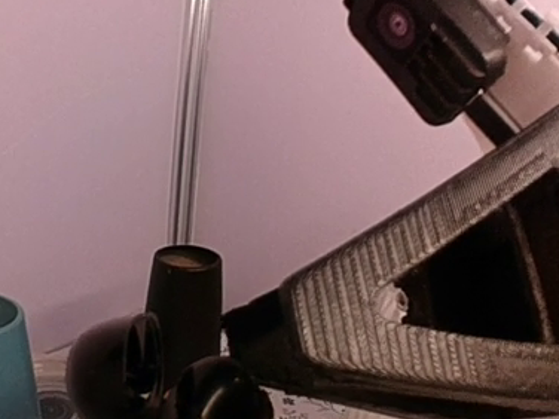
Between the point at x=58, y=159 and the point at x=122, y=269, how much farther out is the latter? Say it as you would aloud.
Sixteen centimetres.
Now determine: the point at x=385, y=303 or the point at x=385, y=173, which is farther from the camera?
The point at x=385, y=173.
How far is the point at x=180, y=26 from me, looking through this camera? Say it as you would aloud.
Seventy-seven centimetres.
